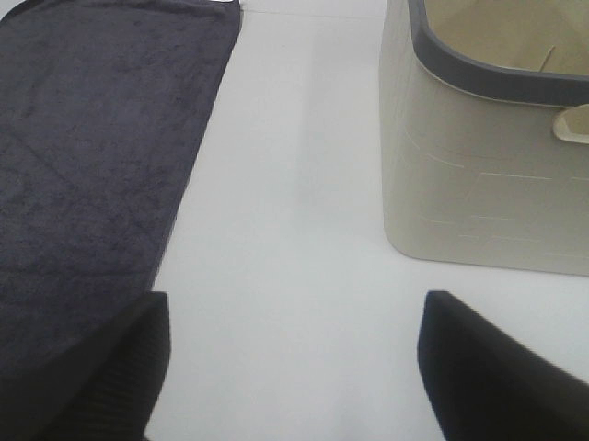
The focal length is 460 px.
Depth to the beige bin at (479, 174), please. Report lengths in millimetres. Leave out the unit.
312

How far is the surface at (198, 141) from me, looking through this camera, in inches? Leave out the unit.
19.8

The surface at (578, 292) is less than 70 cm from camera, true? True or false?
True

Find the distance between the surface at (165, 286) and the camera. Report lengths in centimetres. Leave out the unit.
39.0

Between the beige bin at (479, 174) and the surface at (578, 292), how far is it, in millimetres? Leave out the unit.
172

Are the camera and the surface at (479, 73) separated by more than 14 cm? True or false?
True

